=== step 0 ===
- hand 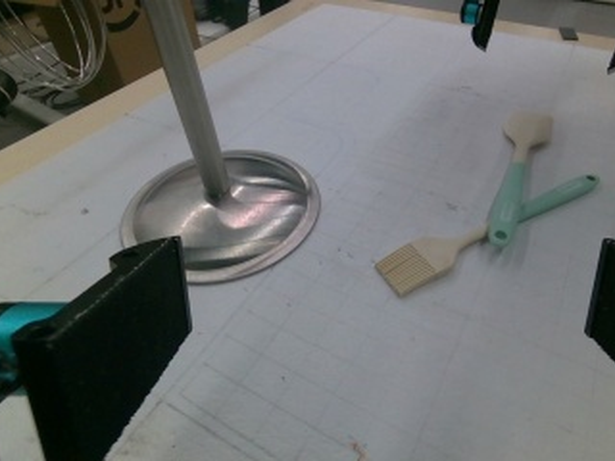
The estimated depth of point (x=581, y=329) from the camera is 23 cm.
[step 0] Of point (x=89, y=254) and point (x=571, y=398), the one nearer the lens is point (x=571, y=398).
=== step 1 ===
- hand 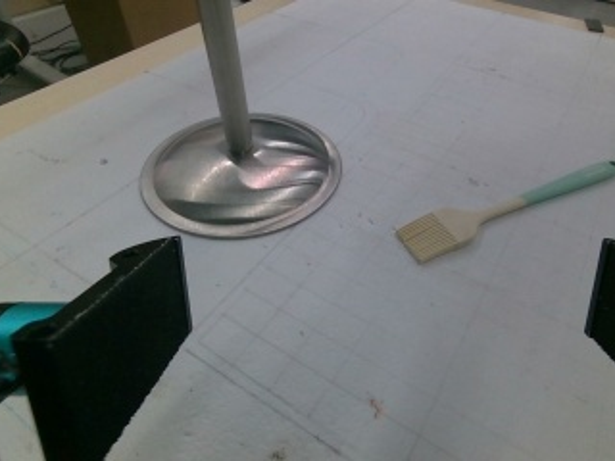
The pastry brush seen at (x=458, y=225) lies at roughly 27 cm from the camera.
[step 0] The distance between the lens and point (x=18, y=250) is 31 cm.
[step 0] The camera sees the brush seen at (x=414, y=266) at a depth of 27 cm.
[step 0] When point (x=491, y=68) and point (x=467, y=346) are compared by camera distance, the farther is point (x=491, y=68).
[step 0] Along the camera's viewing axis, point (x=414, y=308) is 25 cm out.
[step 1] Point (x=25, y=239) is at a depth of 28 cm.
